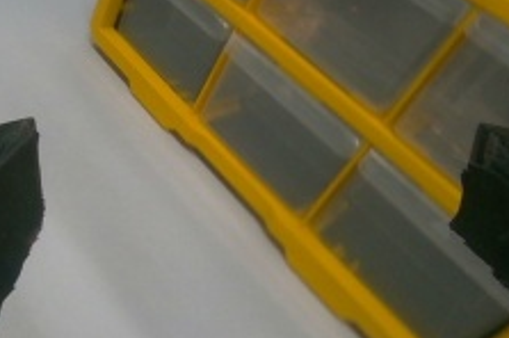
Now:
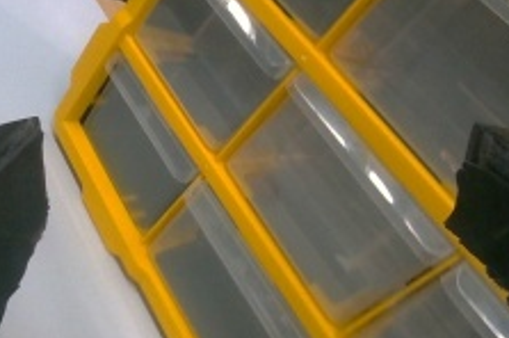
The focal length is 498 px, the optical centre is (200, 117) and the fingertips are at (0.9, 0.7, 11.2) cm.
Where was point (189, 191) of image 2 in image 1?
[228, 45]
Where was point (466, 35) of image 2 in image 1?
out of view
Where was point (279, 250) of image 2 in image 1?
[319, 69]
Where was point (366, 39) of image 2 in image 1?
out of view
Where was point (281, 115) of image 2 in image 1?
out of view
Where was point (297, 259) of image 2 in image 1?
[337, 72]
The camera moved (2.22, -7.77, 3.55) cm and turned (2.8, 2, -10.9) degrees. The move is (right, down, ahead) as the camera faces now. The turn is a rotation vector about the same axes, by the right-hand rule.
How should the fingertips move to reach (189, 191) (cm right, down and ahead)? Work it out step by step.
In image 1: (228, 45)
Lens distortion: small
Corrected for the turn = (228, 45) rotated by (-2.8, -2, 10.9) degrees = (221, 75)
Shift in y = 75 - 191 = -116 px
Pixels from centre = 75 - 117 = -42 px
Depth = (focal length * move down - pixels from centre * move ahead) / shift = (498 * (-7.77) - (-42) * 3.55) / (-116) = (-3869.46 - (-149.1)) / (-116) = -3720.36 / (-116) = 32.1 cm
Right of the camera = (x - centre x) * depth / focal length = (189 - 200) * 32.1 / 498 = -0.7 cm
Down from the camera = (y - centre y) * depth / focal length = (191 - 117) * 32.1 / 498 = 4.8 cm
From the fingertips = (right, down, depth) - fingertips = (-0.7, 4.8, 32.1) - (0.9, 0.7, 11.2) = (-1.6, 4.1, 20.9) cm
Would the fingertips close on that exact spot? no
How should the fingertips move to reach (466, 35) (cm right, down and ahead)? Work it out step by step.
In image 1: out of view, so can't triangulate
Depth by eye ≈ 22.3 cm
Right of the camera = (x - centre x) * depth / focal length = (466 - 200) * 22.3 / 498 = 11.9 cm
Down from the camera = (y - centre y) * depth / focal length = (35 - 117) * 22.3 / 498 = -3.7 cm
From the fingertips = (right, down, depth) - fingertips = (11.9, -3.7, 22.3) - (0.9, 0.7, 11.2) = (11.0, -4.4, 11.1) cm
Would the fingertips close on that exact spot? no
